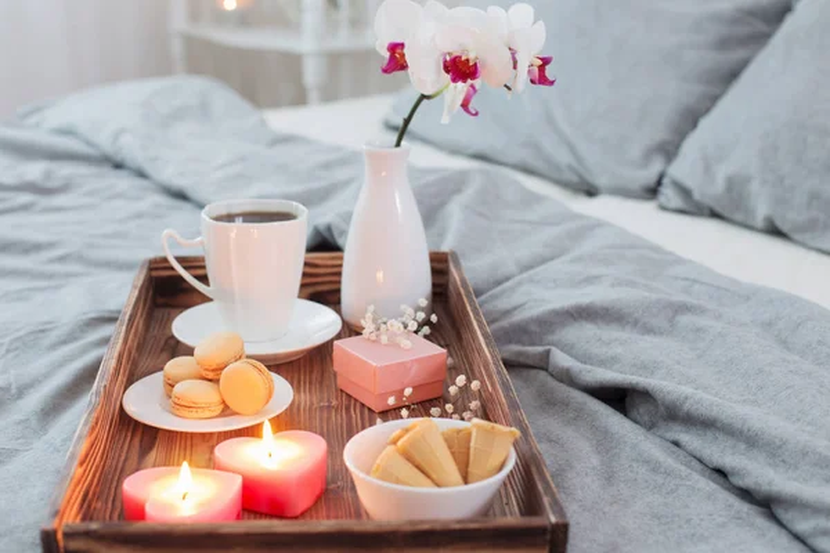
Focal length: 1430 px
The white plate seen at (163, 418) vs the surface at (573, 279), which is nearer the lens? The white plate seen at (163, 418)
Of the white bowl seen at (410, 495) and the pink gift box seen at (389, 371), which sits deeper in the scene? The pink gift box
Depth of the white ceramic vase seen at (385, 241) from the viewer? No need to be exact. 125 cm
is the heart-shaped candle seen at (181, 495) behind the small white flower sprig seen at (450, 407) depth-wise No
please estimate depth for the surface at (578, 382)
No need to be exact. 115 cm
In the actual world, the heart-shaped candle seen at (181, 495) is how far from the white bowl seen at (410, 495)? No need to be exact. 15 cm
